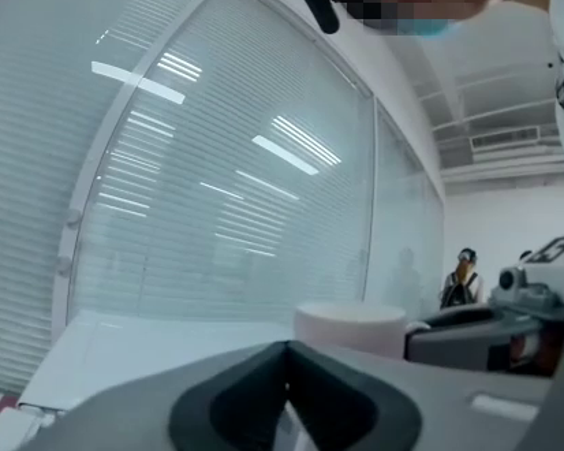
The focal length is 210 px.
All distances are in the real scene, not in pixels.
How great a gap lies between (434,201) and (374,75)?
67.76 inches

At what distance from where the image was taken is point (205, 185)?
1.833 feet

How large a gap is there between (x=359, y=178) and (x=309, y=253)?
22.39 inches

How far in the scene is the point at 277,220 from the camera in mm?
706

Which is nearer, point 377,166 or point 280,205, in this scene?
point 280,205

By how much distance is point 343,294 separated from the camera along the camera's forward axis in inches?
35.26

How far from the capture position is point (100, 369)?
180mm

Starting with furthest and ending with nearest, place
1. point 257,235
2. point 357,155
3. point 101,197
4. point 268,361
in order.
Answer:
point 357,155 → point 257,235 → point 101,197 → point 268,361

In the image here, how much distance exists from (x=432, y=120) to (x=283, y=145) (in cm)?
310.3

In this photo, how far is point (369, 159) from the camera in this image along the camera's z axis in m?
1.185

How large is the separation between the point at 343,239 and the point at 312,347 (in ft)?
2.883

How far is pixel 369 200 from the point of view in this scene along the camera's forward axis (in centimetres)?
112.7

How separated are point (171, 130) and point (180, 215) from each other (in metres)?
0.243

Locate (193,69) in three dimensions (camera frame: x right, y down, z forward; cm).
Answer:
(-28.0, -51.4, 55.3)

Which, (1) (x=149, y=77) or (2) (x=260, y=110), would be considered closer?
(1) (x=149, y=77)

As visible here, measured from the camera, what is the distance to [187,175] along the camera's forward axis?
530 millimetres

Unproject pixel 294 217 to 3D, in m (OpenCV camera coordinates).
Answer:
(0.045, -0.028, 0.752)

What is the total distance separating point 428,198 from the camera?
6.765ft

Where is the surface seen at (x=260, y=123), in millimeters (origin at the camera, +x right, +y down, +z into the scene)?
(-75, -365, 700)

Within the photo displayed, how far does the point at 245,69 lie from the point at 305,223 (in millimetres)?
638

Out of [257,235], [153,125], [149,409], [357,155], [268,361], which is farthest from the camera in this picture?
[357,155]

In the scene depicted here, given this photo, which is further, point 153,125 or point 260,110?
point 260,110

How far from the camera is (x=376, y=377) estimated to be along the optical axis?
0.194 ft
